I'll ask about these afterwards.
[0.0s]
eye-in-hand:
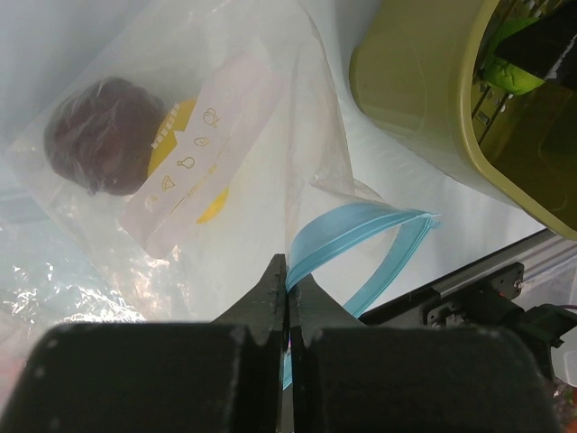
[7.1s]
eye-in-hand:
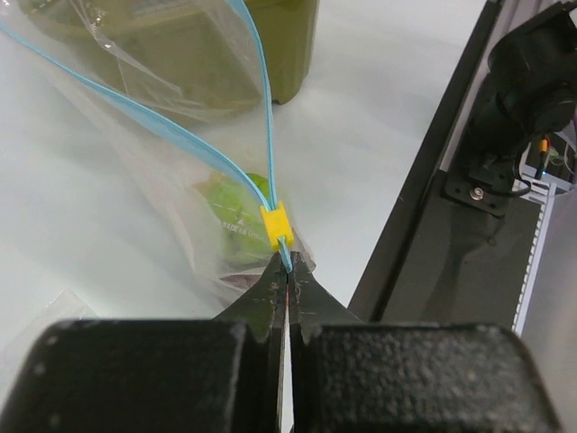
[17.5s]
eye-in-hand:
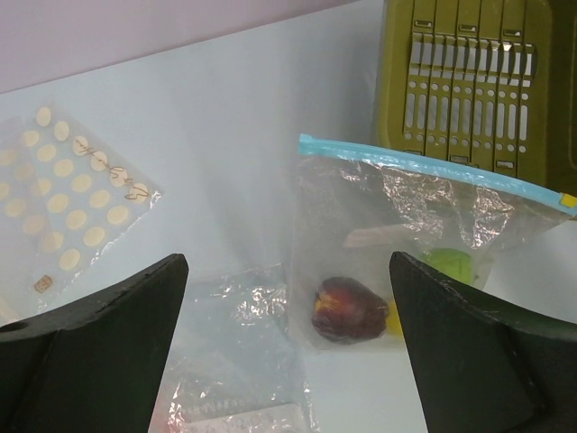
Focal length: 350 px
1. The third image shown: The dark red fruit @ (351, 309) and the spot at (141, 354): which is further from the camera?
It's the dark red fruit @ (351, 309).
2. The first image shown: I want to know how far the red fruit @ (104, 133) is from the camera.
271 mm.
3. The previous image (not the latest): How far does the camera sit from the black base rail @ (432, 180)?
Roughly 402 mm.
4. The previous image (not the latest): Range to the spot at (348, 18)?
That's 513 mm.
